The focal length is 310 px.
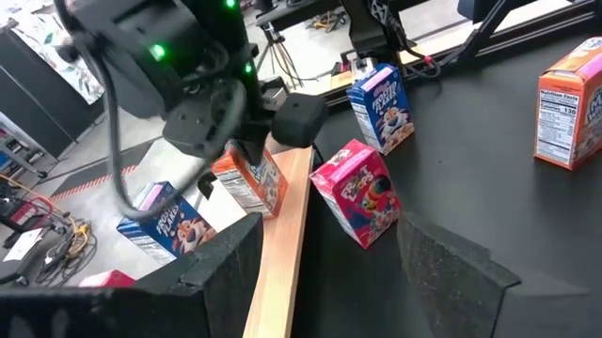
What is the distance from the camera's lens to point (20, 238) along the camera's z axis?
2786 mm

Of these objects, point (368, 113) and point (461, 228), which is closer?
point (461, 228)

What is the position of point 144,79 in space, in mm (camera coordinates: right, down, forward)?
(-102, -59, 194)

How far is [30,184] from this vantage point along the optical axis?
162.24 inches

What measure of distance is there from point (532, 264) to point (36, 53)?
615.3cm

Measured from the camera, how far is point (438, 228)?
0.294 ft

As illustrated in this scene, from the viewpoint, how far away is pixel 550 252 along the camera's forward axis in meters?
0.30

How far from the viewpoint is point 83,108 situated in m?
4.96

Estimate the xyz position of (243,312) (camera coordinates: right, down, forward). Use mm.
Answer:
(-17, 39, 83)

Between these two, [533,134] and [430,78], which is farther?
[430,78]

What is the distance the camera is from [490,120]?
458mm

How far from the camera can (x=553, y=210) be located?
32.7cm

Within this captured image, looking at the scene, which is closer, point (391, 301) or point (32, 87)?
point (391, 301)

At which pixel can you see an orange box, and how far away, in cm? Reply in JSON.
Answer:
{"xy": [252, 183], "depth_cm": 39.8}

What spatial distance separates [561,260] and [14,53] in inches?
238.59

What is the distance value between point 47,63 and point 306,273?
19.580 feet

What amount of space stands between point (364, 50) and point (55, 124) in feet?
18.29

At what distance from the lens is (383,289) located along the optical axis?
347 mm
